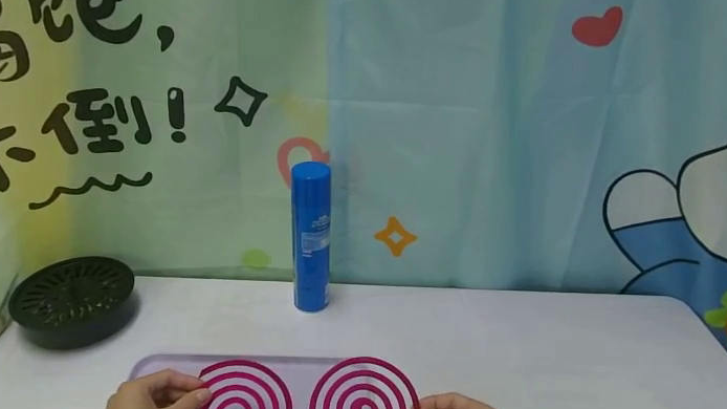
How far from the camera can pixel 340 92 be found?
654 mm

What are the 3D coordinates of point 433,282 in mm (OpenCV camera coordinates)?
(107, 134, 818)

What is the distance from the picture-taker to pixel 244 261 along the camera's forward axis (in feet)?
2.65

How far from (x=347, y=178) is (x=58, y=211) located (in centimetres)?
42.2

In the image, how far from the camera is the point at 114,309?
69.8 centimetres

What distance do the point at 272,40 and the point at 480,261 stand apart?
0.47 metres

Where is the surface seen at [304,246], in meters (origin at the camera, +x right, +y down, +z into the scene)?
(-0.078, 0.061, 0.676)

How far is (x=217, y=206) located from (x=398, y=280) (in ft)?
1.01

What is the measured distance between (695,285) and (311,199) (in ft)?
1.87

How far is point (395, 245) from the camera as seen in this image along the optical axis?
31.12 inches

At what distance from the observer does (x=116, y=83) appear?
2.103ft

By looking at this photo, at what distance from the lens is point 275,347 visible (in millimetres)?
684

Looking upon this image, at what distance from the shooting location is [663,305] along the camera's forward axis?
2.666 ft

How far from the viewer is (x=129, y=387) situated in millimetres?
490

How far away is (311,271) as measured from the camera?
0.70 metres

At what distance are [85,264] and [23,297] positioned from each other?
0.296ft

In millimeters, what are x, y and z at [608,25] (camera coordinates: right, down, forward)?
(284, -233, 629)
